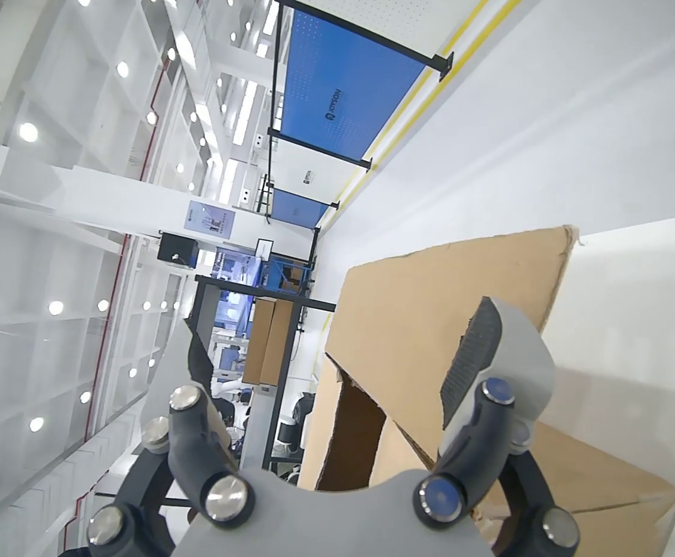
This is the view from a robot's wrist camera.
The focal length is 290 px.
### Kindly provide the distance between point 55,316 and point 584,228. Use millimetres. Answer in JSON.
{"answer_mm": 5708}

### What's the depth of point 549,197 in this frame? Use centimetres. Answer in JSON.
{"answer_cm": 97.5}

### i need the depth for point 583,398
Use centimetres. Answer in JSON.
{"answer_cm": 20.8}

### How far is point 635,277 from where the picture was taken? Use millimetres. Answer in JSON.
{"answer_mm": 192}

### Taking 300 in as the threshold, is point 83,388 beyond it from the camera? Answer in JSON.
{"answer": false}

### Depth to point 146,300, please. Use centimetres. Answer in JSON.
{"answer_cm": 548.4}

